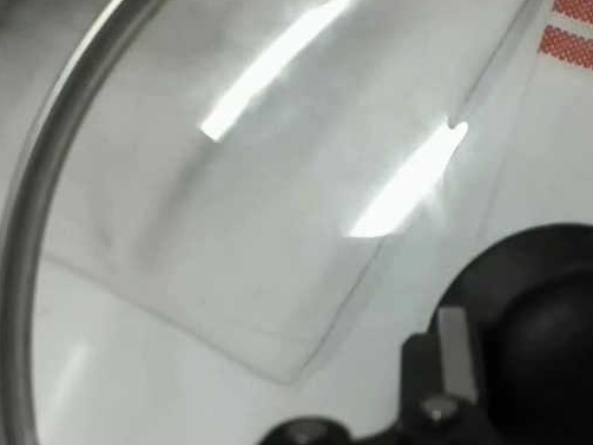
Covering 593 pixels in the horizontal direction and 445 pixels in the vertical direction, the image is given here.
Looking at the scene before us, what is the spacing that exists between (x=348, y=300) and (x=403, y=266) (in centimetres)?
2.3

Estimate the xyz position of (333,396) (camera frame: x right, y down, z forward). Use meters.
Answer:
(0.013, 0.062, 0.307)

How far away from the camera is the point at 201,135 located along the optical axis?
30.6 centimetres

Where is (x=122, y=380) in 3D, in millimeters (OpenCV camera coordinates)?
(-61, 56, 316)

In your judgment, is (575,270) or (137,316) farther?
(137,316)

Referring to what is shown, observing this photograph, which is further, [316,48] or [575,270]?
[316,48]

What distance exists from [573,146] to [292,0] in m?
0.109

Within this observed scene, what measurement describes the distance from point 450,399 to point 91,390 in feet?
0.713

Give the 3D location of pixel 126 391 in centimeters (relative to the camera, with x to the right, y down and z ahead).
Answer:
(-5.9, 6.0, 31.6)

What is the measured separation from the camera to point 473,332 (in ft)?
0.501

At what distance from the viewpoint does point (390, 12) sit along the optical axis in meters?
0.300

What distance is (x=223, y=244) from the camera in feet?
1.012

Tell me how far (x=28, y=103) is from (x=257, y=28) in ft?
0.263

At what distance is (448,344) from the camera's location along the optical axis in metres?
0.148

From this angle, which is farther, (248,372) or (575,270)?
(248,372)

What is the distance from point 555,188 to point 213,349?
13.4 cm

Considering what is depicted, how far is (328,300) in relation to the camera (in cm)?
30.6

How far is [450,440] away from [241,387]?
20.1cm

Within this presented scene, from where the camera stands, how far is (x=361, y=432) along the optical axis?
0.306 metres

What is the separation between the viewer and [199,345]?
1.022 feet

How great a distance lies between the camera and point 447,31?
299mm
